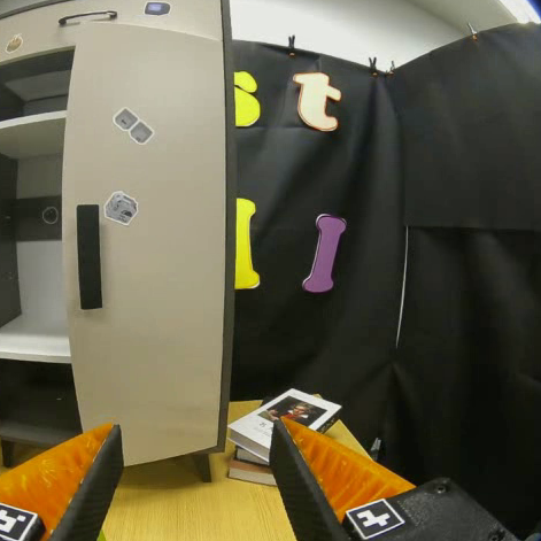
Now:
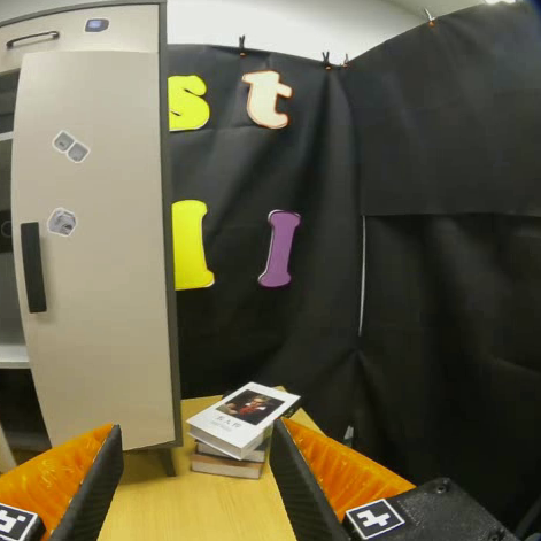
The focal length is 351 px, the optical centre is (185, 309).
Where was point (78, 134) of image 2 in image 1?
[141, 113]
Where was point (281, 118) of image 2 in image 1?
[331, 121]
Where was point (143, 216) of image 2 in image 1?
[206, 206]
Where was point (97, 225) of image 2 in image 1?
[158, 213]
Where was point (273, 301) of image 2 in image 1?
[315, 307]
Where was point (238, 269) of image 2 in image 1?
[284, 272]
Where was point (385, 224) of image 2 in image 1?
[427, 235]
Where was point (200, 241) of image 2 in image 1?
[248, 241]
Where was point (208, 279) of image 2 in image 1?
[254, 281]
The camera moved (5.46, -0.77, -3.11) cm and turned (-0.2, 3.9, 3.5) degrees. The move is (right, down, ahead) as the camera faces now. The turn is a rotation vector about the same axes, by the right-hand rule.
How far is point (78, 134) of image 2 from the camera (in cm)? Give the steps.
Match in image 1: (141, 113)
Lens distortion: too large to triangulate
Depth: about 46.9 cm
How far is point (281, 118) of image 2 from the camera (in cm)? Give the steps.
Match in image 1: (331, 121)
Lens distortion: too large to triangulate
Depth: about 99.9 cm
